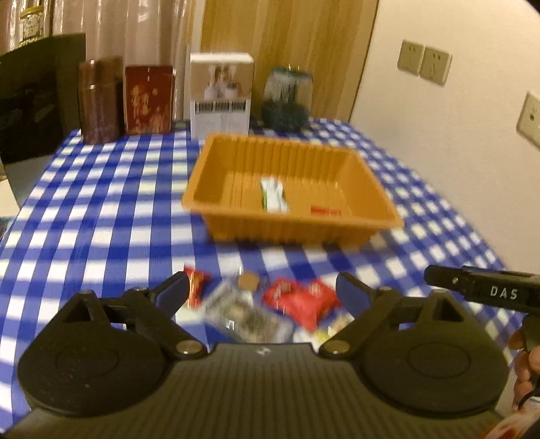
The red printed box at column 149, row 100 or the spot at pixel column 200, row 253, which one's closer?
the spot at pixel column 200, row 253

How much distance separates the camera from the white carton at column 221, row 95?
485mm

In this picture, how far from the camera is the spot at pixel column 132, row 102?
456mm

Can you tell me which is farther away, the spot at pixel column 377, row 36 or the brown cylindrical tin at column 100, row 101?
the spot at pixel column 377, row 36

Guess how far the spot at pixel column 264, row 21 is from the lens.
507mm

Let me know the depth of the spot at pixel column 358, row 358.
56mm

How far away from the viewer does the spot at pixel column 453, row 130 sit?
437mm

